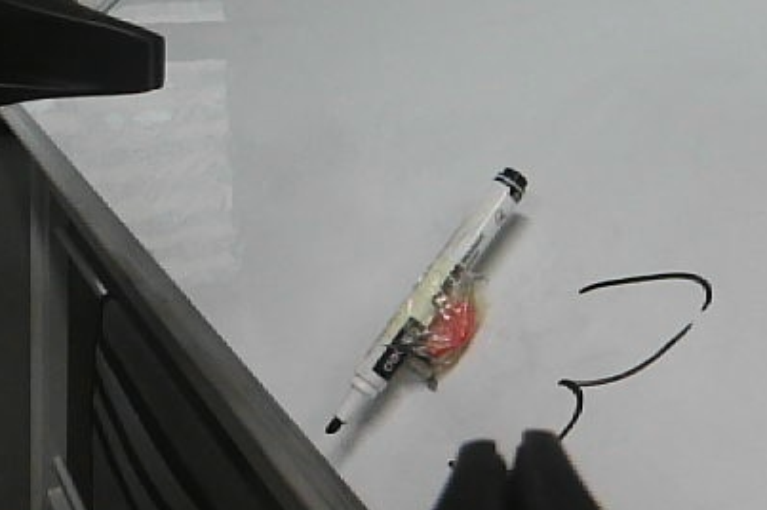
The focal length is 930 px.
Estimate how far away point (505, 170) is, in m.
0.417
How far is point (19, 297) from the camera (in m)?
0.992
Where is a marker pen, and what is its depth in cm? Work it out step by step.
Location: (474, 235)
Edges: (329, 433), (519, 174)
Size in pixels = sqrt((519 - 329)**2 + (433 - 174)**2) = 321 px
Actual size ~ 14.0 cm
Distance from the camera = focal length * actual size / size in pixels = 930 * 14.0 / 321 = 40.6 cm
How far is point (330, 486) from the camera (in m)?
0.391
